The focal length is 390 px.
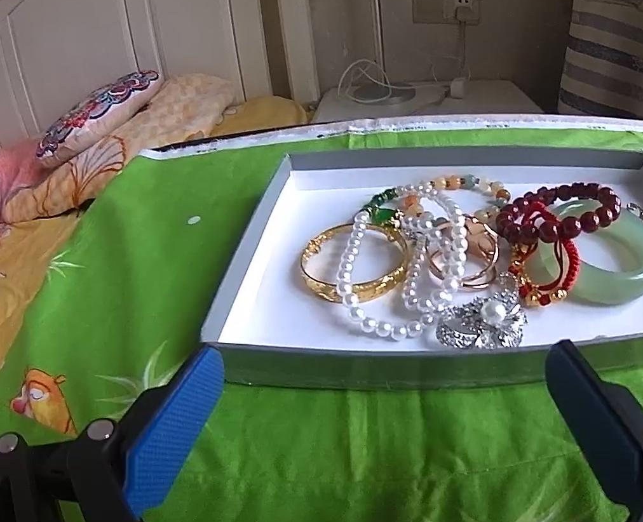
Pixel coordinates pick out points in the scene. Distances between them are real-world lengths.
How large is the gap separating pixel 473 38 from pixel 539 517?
104.1 cm

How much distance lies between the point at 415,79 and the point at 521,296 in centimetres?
90.8

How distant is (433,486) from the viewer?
12.6cm

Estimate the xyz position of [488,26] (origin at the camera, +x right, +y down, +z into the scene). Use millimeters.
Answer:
(411, -606, 808)

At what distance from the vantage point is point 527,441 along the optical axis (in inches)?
5.06

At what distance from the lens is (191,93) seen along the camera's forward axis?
2.828ft

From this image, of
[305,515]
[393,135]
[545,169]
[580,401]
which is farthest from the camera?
[393,135]

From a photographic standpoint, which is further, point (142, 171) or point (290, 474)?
point (142, 171)

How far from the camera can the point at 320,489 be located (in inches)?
5.26

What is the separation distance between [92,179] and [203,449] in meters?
0.725

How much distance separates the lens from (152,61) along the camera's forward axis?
0.939 m

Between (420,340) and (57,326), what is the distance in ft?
0.766

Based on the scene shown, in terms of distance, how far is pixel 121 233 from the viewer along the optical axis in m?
0.291

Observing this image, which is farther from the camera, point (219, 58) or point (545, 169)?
point (219, 58)

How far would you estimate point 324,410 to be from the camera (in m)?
0.160

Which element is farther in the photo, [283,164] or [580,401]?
[283,164]

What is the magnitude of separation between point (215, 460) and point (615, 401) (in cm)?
14.9

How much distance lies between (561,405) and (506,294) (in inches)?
4.06

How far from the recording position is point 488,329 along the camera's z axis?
0.550ft

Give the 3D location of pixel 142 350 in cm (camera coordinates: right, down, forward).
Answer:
(-10.1, 5.0, 19.9)

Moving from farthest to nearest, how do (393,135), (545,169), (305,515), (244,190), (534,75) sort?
(534,75) > (393,135) > (244,190) > (545,169) > (305,515)

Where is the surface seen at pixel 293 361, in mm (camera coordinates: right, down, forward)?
(-12, 40, 154)

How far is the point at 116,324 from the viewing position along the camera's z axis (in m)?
0.217
